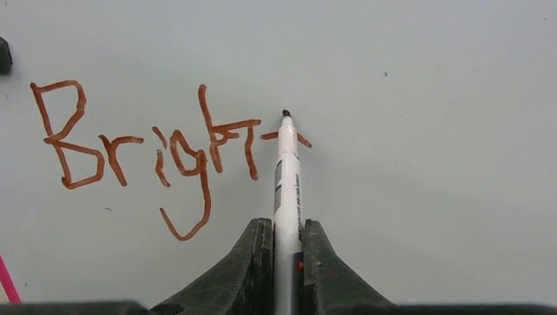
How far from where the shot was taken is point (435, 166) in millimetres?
205

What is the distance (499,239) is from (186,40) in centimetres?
19.3

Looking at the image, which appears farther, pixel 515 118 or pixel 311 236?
pixel 515 118

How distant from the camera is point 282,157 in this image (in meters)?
0.163

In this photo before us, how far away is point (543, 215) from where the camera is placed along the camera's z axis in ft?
0.711

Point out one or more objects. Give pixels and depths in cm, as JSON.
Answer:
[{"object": "white marker", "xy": [286, 169], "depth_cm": 15.6}]

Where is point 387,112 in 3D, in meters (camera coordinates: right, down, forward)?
(0.051, -0.021, 0.193)

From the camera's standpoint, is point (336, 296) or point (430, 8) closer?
point (336, 296)

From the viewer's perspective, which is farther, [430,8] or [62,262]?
[62,262]

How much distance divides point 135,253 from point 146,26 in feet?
0.395

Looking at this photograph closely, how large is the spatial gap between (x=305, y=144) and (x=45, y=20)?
0.121 m

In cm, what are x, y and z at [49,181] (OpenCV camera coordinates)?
(-11.2, 1.2, 21.1)

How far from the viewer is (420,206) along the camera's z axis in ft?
0.705

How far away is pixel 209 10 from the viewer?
176 mm

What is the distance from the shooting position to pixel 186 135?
0.656 feet

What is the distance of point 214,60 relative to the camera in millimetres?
185

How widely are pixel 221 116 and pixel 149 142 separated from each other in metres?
0.037

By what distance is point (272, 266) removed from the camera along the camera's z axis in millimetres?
123
